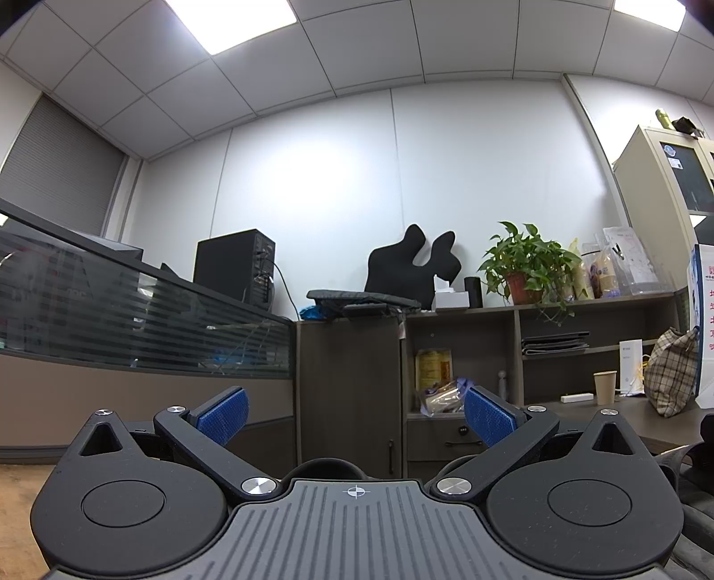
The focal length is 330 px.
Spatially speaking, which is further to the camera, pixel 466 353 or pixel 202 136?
pixel 202 136

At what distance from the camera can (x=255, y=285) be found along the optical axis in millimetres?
1430

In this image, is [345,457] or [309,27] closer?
[345,457]

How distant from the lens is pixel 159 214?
2142 millimetres

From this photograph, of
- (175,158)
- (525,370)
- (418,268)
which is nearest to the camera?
(525,370)

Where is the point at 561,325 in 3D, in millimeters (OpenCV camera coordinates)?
(872, 75, 1249)

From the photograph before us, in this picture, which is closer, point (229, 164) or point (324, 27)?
point (324, 27)

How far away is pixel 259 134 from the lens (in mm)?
2025

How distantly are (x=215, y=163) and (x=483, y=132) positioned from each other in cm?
180.1

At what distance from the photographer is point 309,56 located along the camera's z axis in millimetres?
1554

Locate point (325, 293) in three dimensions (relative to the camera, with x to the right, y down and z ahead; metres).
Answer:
(-0.124, -0.054, 1.226)

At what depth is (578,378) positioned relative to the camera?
119.7 cm

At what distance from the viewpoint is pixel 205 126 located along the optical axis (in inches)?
81.14

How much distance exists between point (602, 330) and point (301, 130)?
6.744 feet

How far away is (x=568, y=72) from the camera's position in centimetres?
144.3

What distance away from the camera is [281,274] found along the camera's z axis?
5.668ft

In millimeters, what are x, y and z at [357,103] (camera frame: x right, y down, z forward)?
(-15, -1319, 1861)

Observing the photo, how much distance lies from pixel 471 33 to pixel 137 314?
206.6 centimetres

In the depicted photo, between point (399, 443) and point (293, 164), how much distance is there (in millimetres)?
1654

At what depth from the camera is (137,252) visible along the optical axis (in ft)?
2.33

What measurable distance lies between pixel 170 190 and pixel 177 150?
434 millimetres

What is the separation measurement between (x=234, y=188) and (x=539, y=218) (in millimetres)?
1821

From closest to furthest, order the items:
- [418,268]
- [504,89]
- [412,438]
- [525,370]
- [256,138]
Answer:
[412,438]
[525,370]
[418,268]
[504,89]
[256,138]
